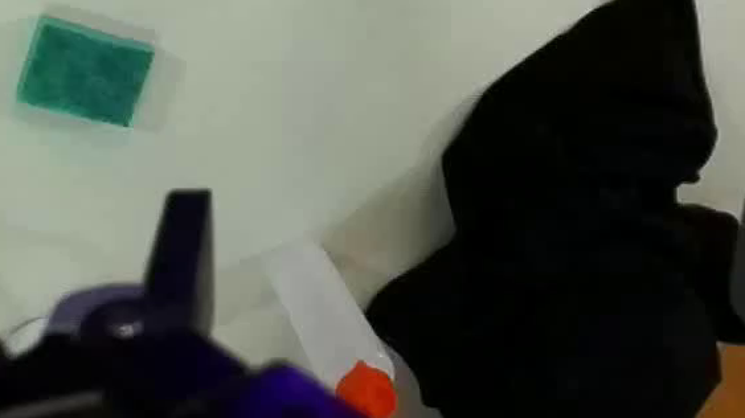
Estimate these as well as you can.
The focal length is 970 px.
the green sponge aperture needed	8.3 cm.
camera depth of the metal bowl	No metal bowl in view.
